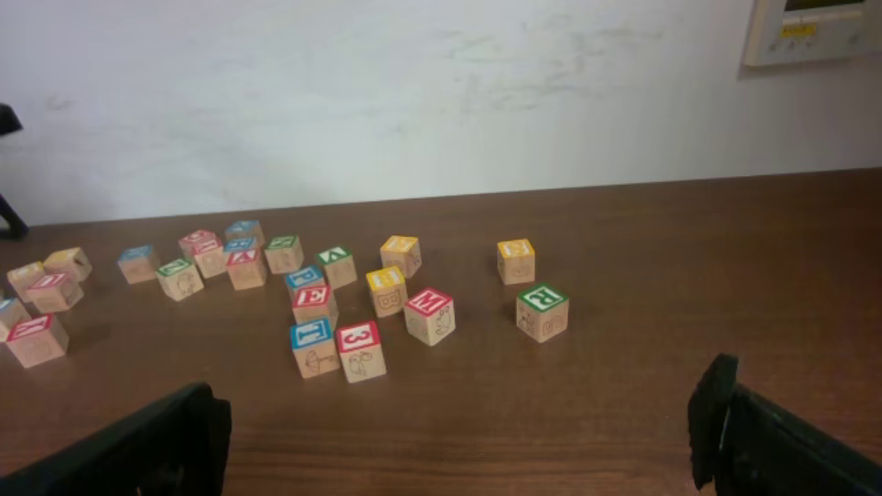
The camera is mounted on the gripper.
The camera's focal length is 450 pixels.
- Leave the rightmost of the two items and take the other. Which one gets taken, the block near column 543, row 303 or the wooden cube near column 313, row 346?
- the wooden cube
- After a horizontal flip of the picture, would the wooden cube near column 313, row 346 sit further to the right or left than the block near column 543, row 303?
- right
